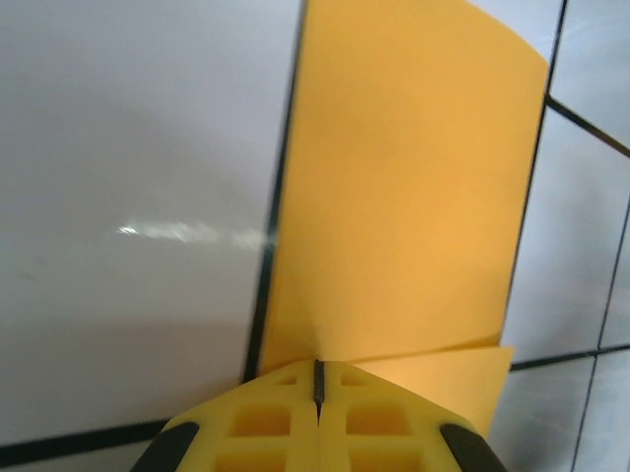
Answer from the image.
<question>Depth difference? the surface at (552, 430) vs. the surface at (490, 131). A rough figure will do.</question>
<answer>61 millimetres</answer>
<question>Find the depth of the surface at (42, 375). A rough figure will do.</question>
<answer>64 millimetres</answer>
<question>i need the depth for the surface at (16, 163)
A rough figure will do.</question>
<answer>58 millimetres</answer>
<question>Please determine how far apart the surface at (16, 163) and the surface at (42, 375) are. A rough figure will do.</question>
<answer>34 millimetres</answer>
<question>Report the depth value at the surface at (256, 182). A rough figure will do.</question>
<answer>80 millimetres</answer>
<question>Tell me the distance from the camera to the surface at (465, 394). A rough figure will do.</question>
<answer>135 millimetres</answer>
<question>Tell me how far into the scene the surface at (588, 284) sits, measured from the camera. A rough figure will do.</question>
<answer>181 millimetres</answer>
